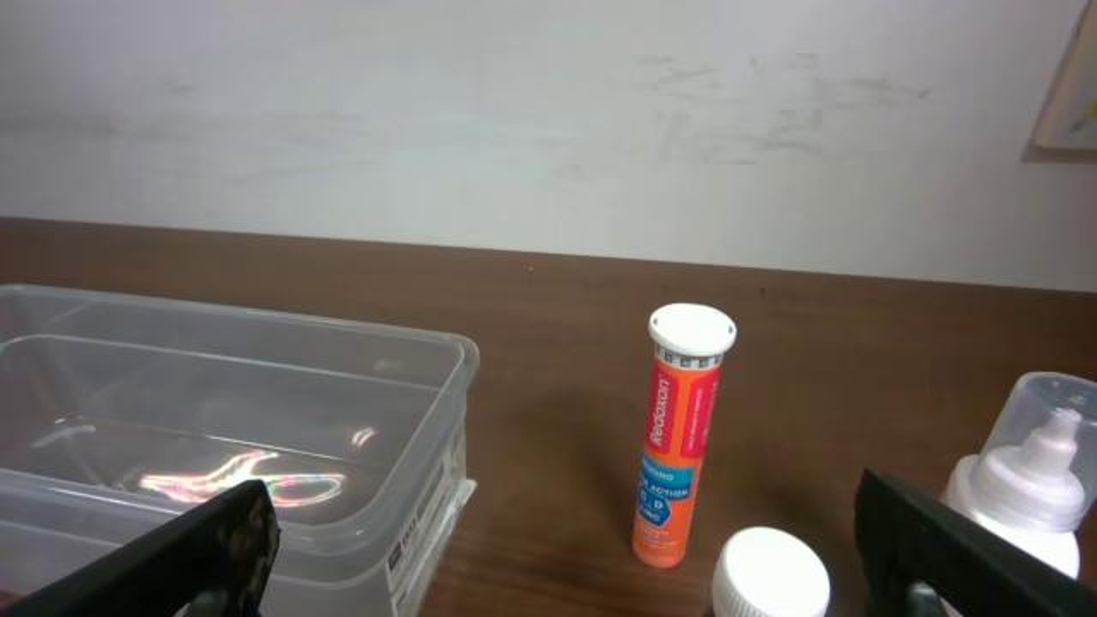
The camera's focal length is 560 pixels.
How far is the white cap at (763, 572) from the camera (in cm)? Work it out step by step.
True size: about 2.9 cm
Edge pixels: (715, 572), (825, 572)
Size in the image = 825 - 715 = 110 px
Depth = focal length * true size / size in the image = 560 * 2.9 / 110 = 14.8 cm
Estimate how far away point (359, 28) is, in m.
0.55
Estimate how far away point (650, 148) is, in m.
0.55
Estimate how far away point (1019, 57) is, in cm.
46.4
